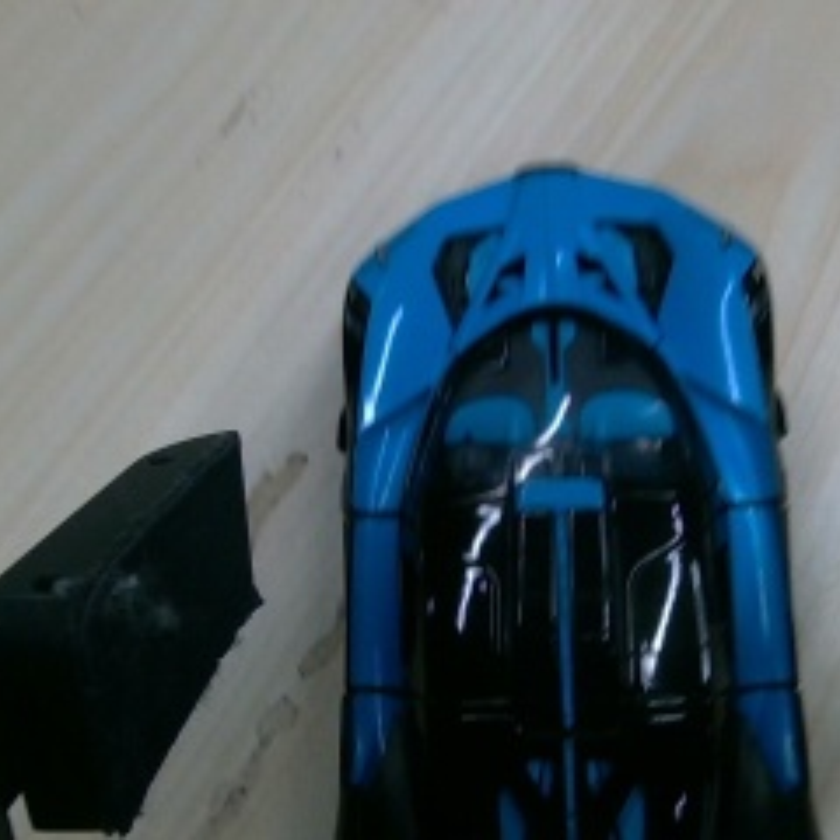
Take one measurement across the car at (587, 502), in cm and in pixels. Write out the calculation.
Real size ~ 6.0 cm
Edges: (344, 502), (782, 502)
Apparent size = 782 - 344 = 438 px
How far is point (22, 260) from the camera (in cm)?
16.4
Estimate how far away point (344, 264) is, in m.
0.15
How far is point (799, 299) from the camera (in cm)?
14.0
